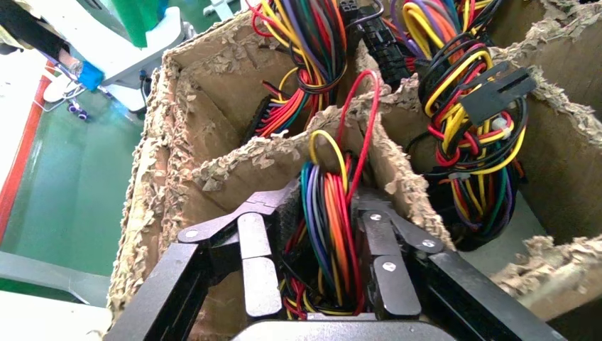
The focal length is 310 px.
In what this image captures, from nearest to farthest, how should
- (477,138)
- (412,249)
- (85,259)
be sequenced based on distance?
(412,249) → (477,138) → (85,259)

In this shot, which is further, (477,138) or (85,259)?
(85,259)

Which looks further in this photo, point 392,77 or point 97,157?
point 97,157

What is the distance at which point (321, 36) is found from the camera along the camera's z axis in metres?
0.14

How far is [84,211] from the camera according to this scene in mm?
1568

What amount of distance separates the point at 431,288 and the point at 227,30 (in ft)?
0.59

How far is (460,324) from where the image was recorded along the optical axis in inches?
3.14

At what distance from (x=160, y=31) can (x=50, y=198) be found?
3.708 ft

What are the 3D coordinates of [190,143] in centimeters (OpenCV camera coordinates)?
(-6.4, -1.7, 17.6)

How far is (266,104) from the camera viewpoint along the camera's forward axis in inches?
8.28

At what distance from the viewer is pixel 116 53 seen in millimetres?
1537

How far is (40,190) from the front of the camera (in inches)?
71.79

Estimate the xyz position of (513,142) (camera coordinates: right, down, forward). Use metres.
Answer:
(0.091, -0.013, 0.132)

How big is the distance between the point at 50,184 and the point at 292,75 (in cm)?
219.8

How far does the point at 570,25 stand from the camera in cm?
13.6

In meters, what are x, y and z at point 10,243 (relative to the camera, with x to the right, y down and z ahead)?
(-1.591, 0.378, 1.666)

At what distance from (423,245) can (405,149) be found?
9.0 cm

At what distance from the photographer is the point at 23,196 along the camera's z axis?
1.86 metres

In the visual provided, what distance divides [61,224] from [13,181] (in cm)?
60.2

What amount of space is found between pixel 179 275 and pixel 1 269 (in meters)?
0.63

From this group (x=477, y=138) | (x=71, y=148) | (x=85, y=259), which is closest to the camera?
(x=477, y=138)

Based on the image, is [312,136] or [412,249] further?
[312,136]

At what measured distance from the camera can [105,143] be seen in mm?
1814
